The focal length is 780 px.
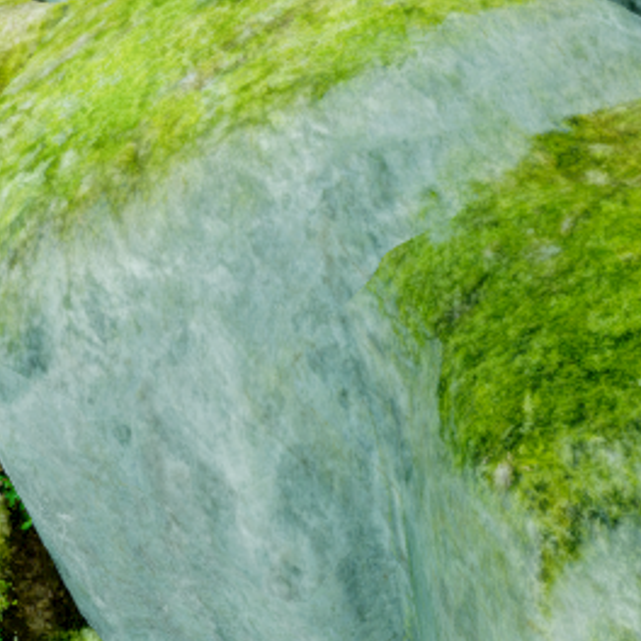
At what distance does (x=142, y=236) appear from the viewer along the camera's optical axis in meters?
3.42

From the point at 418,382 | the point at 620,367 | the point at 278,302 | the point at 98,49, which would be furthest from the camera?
the point at 98,49

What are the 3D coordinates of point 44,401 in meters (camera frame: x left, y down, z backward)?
(1.31, 0.37, -3.63)

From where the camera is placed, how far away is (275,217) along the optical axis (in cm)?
331

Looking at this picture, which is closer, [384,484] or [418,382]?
[418,382]

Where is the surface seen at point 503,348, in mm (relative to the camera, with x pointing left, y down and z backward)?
(-614, 74, -2826)

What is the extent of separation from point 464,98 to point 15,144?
8.45 feet

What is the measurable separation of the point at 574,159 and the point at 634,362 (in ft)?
3.45

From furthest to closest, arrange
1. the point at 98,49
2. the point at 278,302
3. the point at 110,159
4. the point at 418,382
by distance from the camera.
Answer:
the point at 98,49 → the point at 110,159 → the point at 278,302 → the point at 418,382

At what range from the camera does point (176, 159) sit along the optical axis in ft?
11.3

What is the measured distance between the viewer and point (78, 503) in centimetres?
383

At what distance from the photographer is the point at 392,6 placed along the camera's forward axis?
11.6 feet

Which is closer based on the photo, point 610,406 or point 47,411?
point 610,406

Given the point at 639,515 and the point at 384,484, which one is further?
the point at 384,484

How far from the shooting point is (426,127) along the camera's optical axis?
331 centimetres

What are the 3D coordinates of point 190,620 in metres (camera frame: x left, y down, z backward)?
(0.67, 1.44, -4.05)

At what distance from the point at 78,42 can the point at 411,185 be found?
2.80 meters

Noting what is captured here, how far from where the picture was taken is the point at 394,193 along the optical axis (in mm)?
3350

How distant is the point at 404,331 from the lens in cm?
322

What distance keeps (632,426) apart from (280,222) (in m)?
1.52

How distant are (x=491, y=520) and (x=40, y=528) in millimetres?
2778

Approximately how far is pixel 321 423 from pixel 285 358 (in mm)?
321

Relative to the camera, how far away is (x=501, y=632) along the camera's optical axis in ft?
8.57
